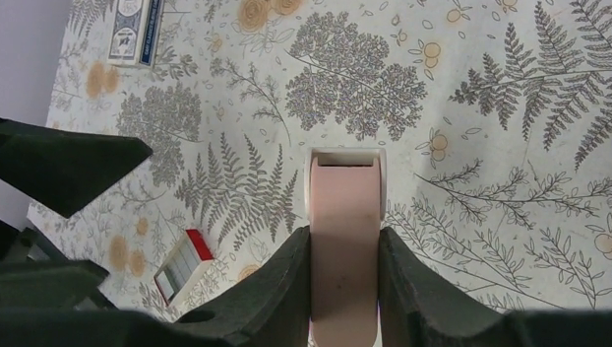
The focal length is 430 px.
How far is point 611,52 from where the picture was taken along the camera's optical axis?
0.203 m

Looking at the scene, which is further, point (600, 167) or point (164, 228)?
point (164, 228)

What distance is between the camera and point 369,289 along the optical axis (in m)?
0.134

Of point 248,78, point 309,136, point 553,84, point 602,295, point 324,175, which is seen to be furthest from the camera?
point 248,78

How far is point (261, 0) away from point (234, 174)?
0.498 ft

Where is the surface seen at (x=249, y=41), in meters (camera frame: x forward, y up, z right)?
(0.379, 0.114, -0.048)

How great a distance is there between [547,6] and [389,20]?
0.332 feet

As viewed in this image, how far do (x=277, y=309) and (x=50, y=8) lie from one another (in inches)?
28.43

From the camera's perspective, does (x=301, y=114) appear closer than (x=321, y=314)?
No

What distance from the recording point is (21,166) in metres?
0.249

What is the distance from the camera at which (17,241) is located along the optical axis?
0.864 feet

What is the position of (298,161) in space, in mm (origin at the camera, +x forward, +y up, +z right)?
(332, 9, -5)

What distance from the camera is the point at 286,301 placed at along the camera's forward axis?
8.4 centimetres

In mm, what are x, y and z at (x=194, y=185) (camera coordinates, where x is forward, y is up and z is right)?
(412, -12, -104)

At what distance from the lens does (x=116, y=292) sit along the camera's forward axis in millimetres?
487

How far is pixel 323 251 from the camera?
5.22 inches

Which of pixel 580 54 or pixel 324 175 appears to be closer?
pixel 324 175

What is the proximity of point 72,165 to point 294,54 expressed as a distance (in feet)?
0.581

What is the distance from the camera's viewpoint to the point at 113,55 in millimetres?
490

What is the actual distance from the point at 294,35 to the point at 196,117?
5.22 inches

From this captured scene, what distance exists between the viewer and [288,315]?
0.082 m

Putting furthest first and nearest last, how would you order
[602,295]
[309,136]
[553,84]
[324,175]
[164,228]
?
[164,228], [309,136], [553,84], [602,295], [324,175]

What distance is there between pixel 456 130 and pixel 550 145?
5.5cm
